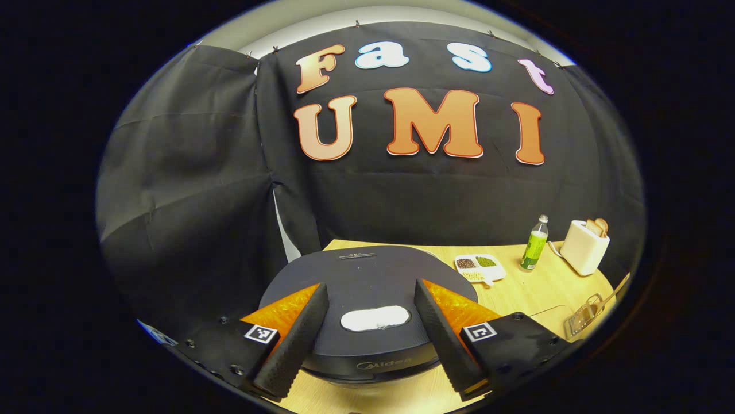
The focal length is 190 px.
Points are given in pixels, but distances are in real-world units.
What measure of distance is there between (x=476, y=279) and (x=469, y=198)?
1.172 feet

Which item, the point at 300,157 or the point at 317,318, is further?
the point at 300,157

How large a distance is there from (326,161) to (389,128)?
315 millimetres

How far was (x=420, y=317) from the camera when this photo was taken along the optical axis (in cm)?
11.8

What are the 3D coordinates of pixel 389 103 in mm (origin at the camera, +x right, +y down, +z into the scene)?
(87, -467, 599)

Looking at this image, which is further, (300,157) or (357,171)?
(300,157)

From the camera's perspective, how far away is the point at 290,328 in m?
0.077

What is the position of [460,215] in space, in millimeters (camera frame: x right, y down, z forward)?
(378, 30, 673)

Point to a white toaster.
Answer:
[585, 245]

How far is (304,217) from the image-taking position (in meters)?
0.978

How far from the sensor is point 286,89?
0.691 metres

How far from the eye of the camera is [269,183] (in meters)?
0.866

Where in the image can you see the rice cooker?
(368, 292)

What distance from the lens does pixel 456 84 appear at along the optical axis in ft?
1.604

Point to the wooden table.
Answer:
(529, 290)

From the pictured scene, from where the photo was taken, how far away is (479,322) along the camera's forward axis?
7.1cm

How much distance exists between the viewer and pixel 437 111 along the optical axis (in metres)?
0.556

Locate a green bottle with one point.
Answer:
[534,244]

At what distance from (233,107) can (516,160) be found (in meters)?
1.313

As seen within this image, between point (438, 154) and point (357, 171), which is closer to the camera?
point (438, 154)

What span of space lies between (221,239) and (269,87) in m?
0.939

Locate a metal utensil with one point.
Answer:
[586, 313]
